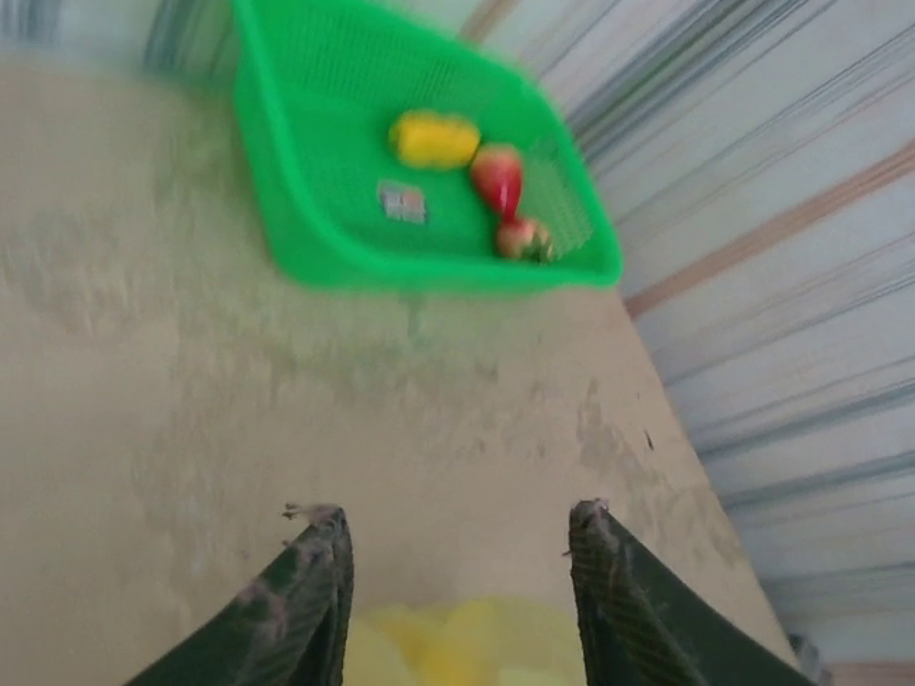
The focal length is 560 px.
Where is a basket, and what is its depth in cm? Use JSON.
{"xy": [332, 70], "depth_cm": 49.0}
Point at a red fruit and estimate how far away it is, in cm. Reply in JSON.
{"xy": [496, 170], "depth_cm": 58.8}
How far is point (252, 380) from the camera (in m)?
0.358
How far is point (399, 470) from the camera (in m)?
0.402
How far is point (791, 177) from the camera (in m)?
0.656
